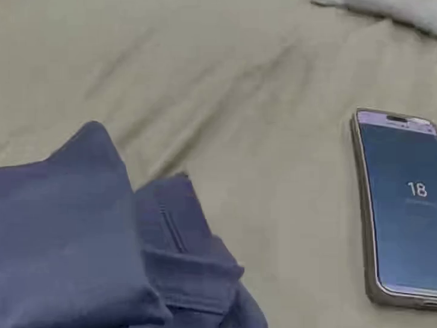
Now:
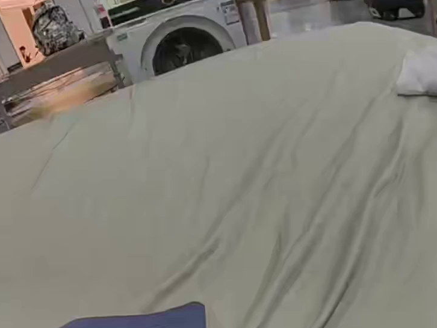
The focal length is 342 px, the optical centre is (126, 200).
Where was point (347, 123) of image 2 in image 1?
[240, 16]
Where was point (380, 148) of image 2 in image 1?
[268, 40]
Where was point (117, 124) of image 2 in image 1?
[5, 13]
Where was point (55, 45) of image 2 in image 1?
out of view
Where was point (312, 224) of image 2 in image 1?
[153, 103]
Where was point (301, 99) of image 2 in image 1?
out of view
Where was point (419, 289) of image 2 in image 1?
[274, 189]
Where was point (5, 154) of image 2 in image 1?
out of view
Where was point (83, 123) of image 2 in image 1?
out of view
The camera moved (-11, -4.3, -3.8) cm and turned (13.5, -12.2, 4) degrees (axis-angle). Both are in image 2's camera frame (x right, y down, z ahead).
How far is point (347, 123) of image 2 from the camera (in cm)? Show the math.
Same point in image 1: (240, 16)
Lens distortion: too large to triangulate
Depth by eye ≈ 43.2 cm
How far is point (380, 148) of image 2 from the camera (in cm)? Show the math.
Same point in image 1: (268, 40)
Lens distortion: too large to triangulate
Depth by eye ≈ 35.7 cm
